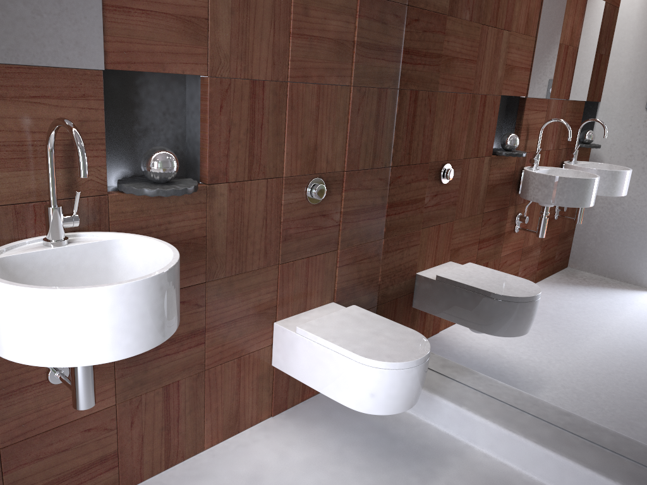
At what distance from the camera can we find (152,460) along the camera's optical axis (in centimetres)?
182

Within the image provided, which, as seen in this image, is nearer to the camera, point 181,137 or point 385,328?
point 181,137

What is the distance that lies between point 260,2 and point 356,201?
85 cm

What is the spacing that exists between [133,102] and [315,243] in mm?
847

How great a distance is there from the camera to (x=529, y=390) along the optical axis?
210 cm

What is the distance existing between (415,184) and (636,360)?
3.32 ft

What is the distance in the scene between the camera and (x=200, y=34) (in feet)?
5.17

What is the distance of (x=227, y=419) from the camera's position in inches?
79.6

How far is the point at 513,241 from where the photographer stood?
205 centimetres

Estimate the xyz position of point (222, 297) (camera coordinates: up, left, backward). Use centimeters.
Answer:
(-18, 34, -187)

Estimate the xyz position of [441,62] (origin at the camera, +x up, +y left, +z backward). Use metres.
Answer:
(0.68, -0.45, -2.13)

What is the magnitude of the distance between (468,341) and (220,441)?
1029 mm

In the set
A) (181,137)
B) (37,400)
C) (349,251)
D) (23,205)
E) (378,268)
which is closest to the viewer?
(23,205)

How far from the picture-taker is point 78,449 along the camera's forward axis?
1606 millimetres

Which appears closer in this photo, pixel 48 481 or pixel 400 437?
pixel 48 481

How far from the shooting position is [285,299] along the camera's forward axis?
6.85 feet

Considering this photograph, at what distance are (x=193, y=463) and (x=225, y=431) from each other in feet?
0.53

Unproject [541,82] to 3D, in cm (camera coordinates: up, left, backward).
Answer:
(54, -73, -189)

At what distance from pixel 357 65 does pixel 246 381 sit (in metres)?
1.23

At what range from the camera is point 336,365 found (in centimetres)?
189

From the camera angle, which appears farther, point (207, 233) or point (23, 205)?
point (207, 233)

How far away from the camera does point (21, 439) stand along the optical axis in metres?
1.47

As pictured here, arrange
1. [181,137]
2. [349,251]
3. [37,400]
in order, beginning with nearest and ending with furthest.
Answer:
[37,400] → [181,137] → [349,251]
